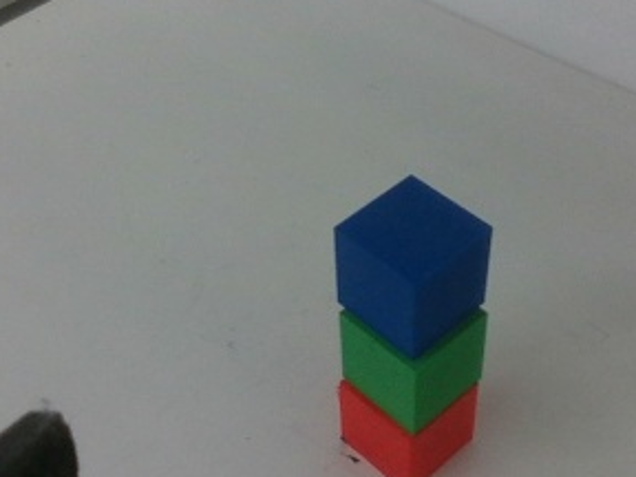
(1) Depth order question: does the spot at (261, 444) come after the spot at (122, 241) going away from the camera? (yes/no)
Solution: no
(2) Which of the spot at (338, 237) and the spot at (49, 149) is the camera farther from?
Solution: spot at (49, 149)
(3) In this picture, how far from the camera is the spot at (73, 252) (inches)? Leave out the unit.
Solution: 24.9
